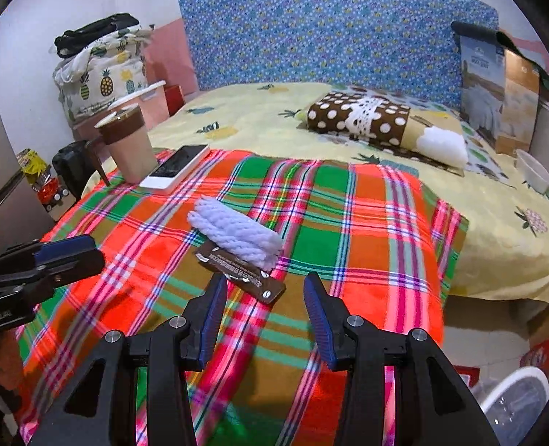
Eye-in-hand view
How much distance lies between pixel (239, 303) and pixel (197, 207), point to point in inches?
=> 4.6 inches
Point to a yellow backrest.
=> No yellow backrest visible
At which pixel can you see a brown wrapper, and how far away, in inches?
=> (240, 271), 7.9 inches
